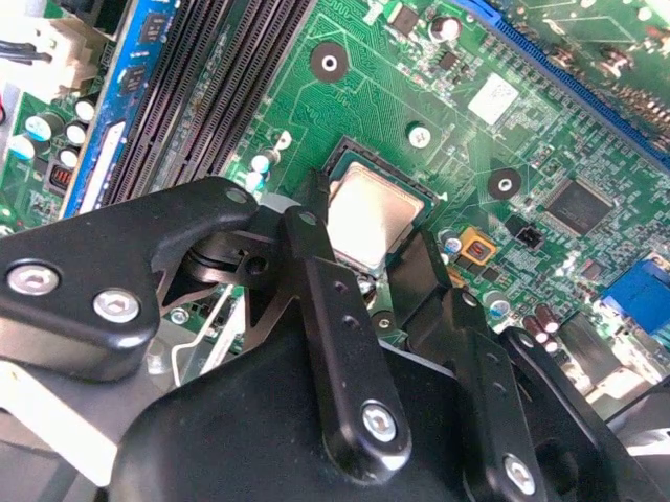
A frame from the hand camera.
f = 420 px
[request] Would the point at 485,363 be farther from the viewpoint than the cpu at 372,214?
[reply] No.
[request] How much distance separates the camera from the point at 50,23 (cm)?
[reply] 10.8
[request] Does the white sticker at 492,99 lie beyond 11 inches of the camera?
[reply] No.
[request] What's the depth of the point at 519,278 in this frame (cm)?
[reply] 16.8
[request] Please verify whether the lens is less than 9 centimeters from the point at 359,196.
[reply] No.
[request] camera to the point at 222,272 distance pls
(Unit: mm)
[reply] 109
